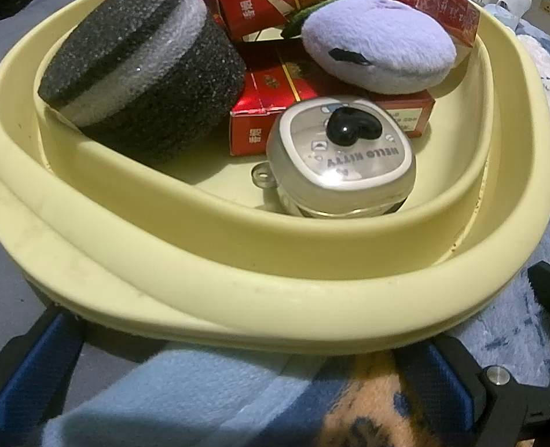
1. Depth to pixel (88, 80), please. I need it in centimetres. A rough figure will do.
8
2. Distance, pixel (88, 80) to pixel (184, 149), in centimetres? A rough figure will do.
4
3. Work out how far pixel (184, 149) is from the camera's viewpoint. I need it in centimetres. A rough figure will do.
10
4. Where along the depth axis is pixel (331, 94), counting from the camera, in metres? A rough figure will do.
0.12
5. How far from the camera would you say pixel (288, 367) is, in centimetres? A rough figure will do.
9
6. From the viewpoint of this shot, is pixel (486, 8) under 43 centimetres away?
Yes
